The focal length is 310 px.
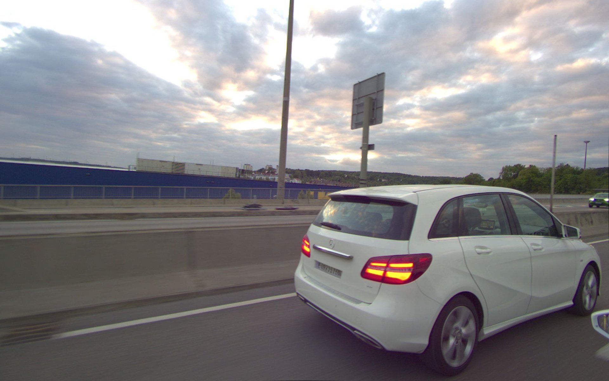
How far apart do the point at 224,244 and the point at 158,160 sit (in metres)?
64.2

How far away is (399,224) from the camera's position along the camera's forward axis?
2.52 metres

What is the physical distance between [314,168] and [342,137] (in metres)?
0.30

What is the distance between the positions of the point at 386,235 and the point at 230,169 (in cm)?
7052

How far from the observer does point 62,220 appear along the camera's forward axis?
11.0 meters

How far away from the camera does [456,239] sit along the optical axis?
2.67 m

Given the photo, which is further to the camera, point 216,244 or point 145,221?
point 145,221

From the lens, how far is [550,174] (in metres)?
11.9

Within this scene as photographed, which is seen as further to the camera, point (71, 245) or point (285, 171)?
point (285, 171)

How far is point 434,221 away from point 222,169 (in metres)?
69.9

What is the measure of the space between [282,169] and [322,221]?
30.3 meters

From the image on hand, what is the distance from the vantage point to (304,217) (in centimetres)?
212

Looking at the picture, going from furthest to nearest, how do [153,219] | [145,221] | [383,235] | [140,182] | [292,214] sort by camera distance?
[140,182] → [153,219] → [145,221] → [383,235] → [292,214]

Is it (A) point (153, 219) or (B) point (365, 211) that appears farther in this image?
(A) point (153, 219)

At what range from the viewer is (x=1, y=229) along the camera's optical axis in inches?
338

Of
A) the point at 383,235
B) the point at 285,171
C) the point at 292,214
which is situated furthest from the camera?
the point at 285,171

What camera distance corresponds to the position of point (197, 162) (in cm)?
6574

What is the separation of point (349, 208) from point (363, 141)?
58.5ft

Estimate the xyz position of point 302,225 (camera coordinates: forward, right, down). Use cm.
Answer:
(203, -3, 20)

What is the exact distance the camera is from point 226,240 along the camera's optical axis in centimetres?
520

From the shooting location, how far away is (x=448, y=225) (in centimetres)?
273

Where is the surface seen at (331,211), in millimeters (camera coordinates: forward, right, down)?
(2170, 172, 127)

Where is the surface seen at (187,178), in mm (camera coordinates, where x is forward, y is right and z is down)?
(53712, -20515, -2356)
